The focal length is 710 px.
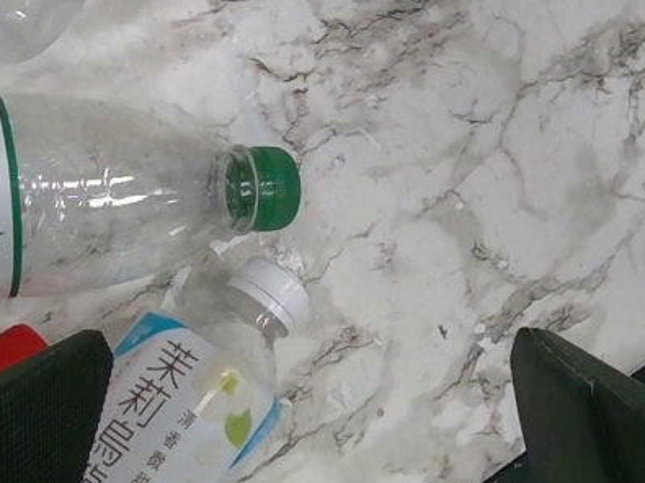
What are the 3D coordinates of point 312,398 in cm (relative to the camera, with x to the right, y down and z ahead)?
(-0.4, 7.2, 32.4)

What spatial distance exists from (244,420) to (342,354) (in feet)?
0.33

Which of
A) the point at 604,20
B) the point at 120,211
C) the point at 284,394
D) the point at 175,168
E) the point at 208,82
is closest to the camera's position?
the point at 120,211

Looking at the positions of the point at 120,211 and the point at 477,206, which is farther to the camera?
the point at 477,206

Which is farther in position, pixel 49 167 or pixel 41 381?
pixel 49 167

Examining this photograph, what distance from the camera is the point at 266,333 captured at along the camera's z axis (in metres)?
0.26

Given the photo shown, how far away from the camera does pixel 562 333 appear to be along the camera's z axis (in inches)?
16.29

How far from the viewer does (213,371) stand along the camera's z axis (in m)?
0.23

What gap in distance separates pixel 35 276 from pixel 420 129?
0.20 metres

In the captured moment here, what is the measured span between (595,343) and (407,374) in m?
0.15

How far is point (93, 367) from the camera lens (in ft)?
0.47

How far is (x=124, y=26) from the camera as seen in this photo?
27.1 cm

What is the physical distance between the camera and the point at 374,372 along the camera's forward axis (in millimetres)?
342

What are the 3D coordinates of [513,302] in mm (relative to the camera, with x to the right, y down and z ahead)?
(106, 34, 390)

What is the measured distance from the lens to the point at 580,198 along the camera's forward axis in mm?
415

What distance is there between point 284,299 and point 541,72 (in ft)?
0.72

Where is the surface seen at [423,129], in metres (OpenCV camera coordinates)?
(0.050, -0.055, 0.349)

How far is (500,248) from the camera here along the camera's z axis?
1.254 ft

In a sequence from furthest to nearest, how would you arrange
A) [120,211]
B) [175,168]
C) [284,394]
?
1. [284,394]
2. [175,168]
3. [120,211]

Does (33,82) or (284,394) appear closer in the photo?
(33,82)

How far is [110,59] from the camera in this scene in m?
0.27

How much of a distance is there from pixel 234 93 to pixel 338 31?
0.06 metres

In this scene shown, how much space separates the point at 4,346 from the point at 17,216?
0.05 meters
